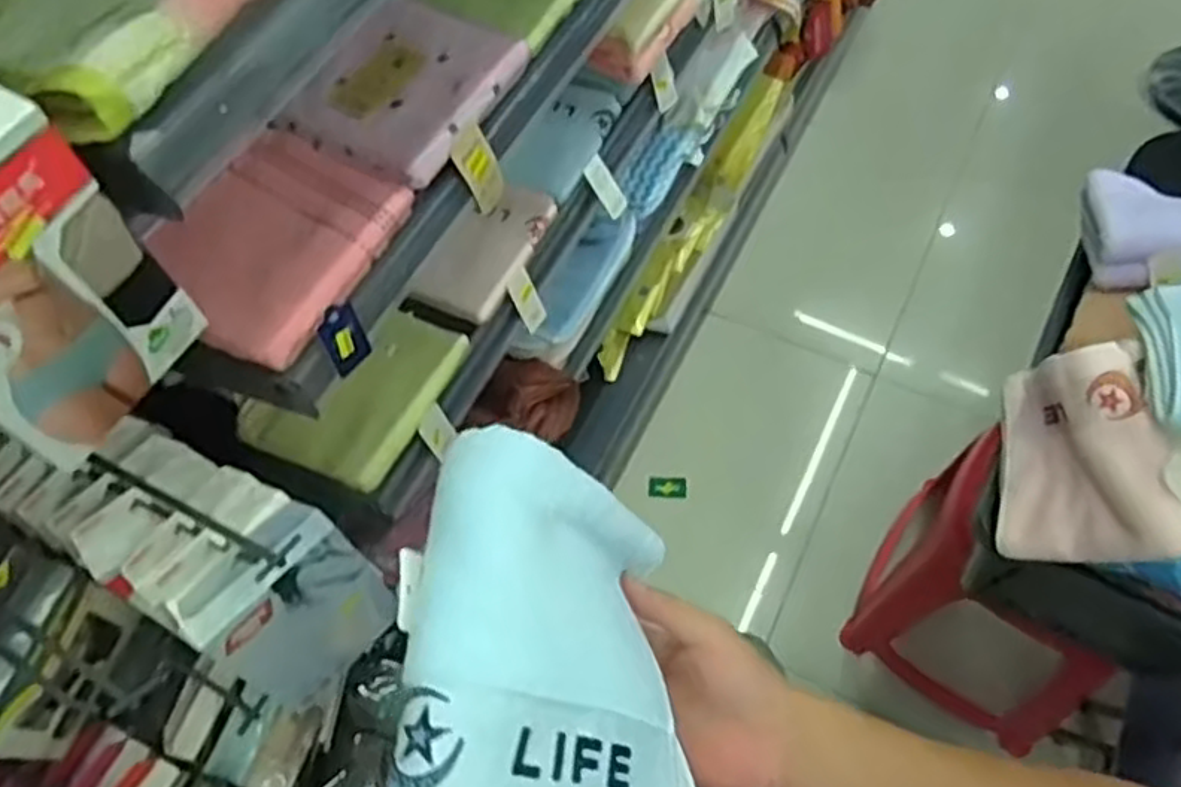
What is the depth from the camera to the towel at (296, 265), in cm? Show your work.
Edges: (356, 160), (207, 342)
Real span across the view ≈ 19.0 cm
Apparent span = √((356 − 207)² + (342 − 160)²) = 235 px
Focal length ≈ 880 px
Depth = focal length × real span ÷ apparent span = 880 × 19.0 ÷ 235 = 71.1 cm
